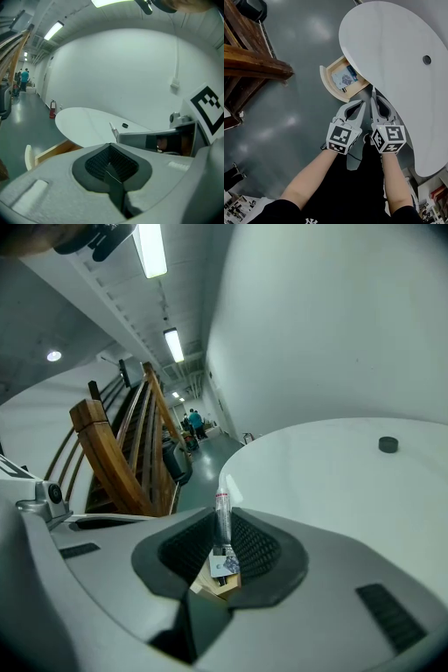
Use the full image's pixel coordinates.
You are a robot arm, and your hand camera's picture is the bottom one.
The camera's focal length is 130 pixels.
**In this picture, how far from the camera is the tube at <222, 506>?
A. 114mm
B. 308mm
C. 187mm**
A. 114mm

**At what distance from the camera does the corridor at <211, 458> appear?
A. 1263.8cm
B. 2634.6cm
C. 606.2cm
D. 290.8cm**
D. 290.8cm

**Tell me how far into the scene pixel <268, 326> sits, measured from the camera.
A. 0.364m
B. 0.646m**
B. 0.646m

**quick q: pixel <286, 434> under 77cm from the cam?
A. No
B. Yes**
B. Yes

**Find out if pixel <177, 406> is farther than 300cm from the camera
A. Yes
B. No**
A. Yes

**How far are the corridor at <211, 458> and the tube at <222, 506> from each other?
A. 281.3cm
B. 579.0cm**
A. 281.3cm

